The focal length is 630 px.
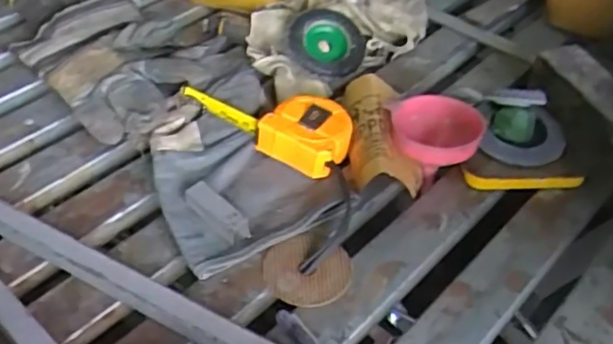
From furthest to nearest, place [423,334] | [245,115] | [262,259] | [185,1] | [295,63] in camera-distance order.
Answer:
1. [185,1]
2. [295,63]
3. [245,115]
4. [262,259]
5. [423,334]

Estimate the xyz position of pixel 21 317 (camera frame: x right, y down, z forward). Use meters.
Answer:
(-0.212, 0.108, 0.471)

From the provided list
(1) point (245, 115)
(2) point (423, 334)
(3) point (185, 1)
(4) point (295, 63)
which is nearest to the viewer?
(2) point (423, 334)

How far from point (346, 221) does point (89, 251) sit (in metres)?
0.22

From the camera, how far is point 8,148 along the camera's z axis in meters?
0.64

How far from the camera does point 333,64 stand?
27.47 inches

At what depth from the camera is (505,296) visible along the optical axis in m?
0.51

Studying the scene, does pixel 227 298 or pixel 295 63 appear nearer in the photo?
pixel 227 298

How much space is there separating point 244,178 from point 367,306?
0.17m

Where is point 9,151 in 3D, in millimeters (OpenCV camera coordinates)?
(-296, -20, 634)

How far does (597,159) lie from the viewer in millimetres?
591

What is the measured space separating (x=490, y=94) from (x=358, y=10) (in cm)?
21.6

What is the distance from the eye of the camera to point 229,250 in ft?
1.73

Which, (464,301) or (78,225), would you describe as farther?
(78,225)

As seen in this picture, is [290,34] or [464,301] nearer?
[464,301]

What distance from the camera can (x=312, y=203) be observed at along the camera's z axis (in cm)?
57.3

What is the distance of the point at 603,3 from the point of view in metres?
0.72

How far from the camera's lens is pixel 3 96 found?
2.235ft

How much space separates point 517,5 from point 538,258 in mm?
393

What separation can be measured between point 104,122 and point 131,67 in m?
0.06

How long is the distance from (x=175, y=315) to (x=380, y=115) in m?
0.26

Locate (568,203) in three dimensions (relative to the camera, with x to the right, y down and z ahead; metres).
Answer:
(0.238, 0.029, 0.575)

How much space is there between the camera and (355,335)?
0.49 meters
